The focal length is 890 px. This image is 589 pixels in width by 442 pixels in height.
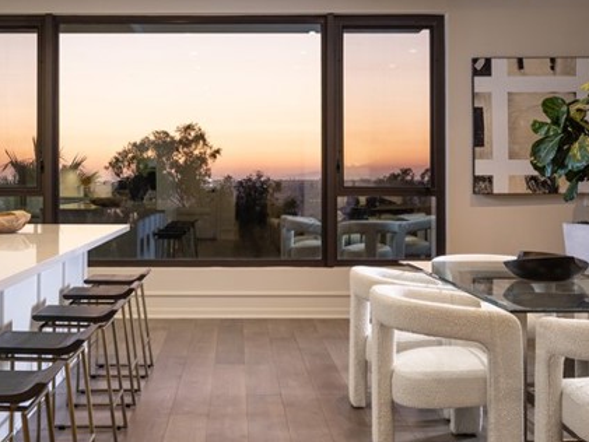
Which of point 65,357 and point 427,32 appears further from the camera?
point 427,32

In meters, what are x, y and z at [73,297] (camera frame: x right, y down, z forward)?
(-1.13, 0.39, 4.48)

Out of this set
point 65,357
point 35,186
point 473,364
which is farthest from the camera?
point 35,186

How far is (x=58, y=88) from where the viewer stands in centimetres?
735

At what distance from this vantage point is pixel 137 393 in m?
4.80

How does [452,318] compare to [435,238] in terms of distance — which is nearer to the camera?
[452,318]

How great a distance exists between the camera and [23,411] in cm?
249

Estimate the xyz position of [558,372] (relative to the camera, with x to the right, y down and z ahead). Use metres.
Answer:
(0.96, 0.55, 3.39)

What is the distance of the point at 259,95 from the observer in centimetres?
760

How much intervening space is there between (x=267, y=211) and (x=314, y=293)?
0.79 m

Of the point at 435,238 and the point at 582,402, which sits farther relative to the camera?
the point at 435,238

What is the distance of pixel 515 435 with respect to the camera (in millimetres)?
3661

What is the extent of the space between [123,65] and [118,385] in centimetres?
348

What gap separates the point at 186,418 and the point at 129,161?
3.56 metres

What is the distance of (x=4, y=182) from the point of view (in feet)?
23.9

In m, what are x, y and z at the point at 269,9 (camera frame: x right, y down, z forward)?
(-0.22, -1.79, 7.41)

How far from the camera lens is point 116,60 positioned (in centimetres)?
745

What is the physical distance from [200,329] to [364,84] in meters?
2.50

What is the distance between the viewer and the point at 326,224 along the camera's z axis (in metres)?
7.63

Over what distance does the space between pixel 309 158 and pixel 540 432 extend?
4407mm

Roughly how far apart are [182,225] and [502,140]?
2.81 metres

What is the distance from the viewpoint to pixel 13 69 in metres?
7.30

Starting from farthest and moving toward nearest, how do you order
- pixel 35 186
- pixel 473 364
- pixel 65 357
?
pixel 35 186 > pixel 473 364 > pixel 65 357
